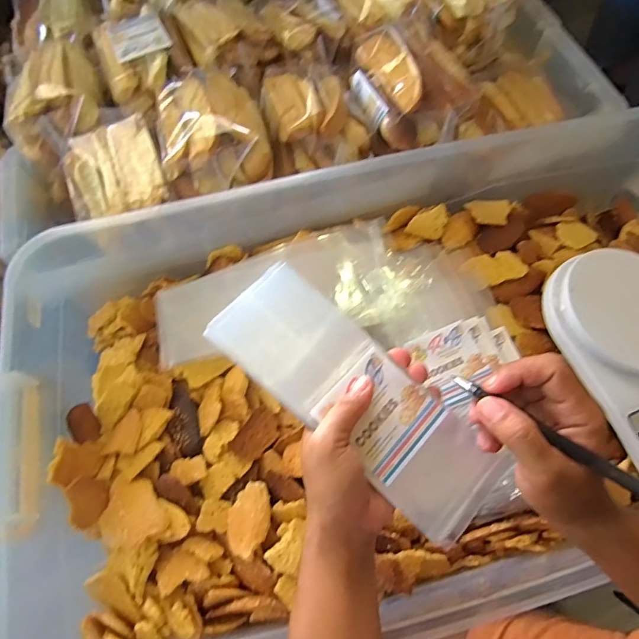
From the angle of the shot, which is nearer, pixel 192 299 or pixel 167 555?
pixel 167 555

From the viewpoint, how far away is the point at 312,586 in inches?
11.29

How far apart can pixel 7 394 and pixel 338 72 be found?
1.777 feet

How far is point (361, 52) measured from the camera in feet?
1.835

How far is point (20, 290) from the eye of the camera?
0.440 meters

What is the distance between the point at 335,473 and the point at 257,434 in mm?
173

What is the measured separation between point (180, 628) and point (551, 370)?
365 millimetres

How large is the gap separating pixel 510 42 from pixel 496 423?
694 mm

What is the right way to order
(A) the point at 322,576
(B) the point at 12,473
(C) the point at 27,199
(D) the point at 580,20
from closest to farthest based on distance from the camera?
(A) the point at 322,576 < (B) the point at 12,473 < (C) the point at 27,199 < (D) the point at 580,20

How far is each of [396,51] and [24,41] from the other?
533 mm

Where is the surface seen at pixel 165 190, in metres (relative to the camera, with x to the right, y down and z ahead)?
(-0.176, -0.148, 0.513)

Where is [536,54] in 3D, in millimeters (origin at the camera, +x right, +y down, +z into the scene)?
(331, -403, 680)

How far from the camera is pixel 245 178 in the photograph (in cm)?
52.6

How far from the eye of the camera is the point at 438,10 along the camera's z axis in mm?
621

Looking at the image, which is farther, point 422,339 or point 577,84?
point 577,84

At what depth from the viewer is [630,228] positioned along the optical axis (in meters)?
0.598

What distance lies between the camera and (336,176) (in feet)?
1.699

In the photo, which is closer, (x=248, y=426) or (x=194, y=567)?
(x=194, y=567)

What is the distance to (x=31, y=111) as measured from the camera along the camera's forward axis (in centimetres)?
55.5

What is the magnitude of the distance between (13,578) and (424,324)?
1.388 ft

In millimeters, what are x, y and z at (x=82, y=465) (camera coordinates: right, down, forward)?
(-235, 144, 442)

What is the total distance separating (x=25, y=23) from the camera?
2.225ft

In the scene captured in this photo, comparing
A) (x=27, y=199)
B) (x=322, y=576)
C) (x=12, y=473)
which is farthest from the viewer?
(x=27, y=199)
